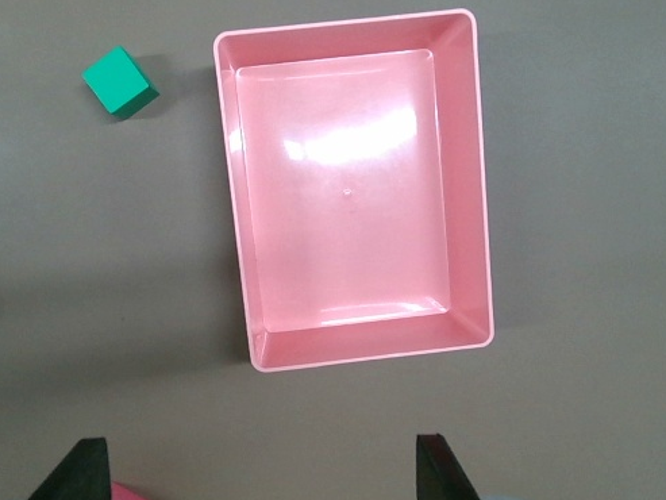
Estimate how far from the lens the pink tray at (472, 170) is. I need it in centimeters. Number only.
52.4
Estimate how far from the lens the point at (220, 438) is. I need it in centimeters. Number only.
61.3
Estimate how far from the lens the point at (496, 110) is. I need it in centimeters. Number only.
59.4
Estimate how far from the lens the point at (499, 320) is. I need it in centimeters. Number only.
62.8
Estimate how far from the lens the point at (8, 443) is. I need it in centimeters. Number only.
58.7
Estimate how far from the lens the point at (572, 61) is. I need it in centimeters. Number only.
59.5
